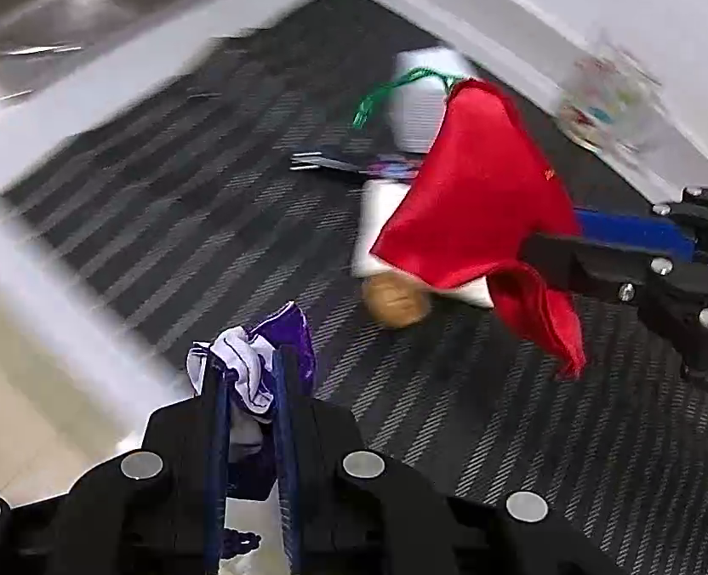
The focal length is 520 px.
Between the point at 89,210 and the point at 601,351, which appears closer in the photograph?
the point at 89,210

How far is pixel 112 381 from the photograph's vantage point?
0.787 ft

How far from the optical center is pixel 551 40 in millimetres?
508

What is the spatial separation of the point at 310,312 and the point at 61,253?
146 millimetres

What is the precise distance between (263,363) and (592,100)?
46.3 cm

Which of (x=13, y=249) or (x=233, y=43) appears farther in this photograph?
(x=233, y=43)

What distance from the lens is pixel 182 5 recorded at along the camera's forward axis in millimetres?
396

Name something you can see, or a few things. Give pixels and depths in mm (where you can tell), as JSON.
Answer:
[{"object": "glass mug", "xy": [611, 103]}, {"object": "walnut shell", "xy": [396, 307], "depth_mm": 302}, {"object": "purple-and-white cloth pouch", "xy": [255, 360], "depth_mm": 114}, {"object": "patterned black tube", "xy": [356, 167], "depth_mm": 350}]

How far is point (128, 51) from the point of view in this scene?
350 mm

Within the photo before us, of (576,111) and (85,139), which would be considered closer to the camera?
(85,139)

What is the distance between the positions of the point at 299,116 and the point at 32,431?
866 mm

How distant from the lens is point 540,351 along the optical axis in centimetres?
34.6

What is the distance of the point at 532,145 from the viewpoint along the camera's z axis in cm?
16.1

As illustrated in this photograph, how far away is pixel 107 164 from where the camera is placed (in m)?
0.293

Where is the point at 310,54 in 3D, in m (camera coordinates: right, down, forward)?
(-0.032, -0.197, 0.414)

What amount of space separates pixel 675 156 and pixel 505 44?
24.0 centimetres

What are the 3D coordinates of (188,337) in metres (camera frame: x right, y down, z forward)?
(-0.086, 0.027, 0.265)

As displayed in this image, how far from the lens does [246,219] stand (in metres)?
0.312
